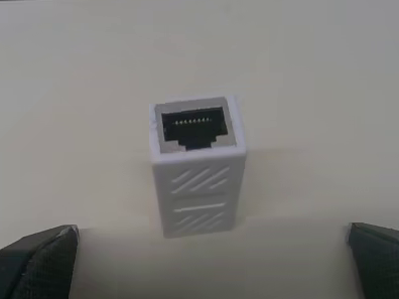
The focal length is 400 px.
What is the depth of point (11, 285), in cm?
6.5
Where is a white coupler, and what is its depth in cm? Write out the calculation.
Pixel: (198, 163)
Edges: (154, 171), (244, 160)
Size in the image = sqrt((244 - 154)^2 + (171 - 160)^2) = 91 px
True size ≈ 2.0 cm
Distance from the camera = focal length * true size / size in the image = 400 * 2.0 / 91 = 8.8 cm
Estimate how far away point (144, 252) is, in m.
0.108
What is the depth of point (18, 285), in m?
0.066
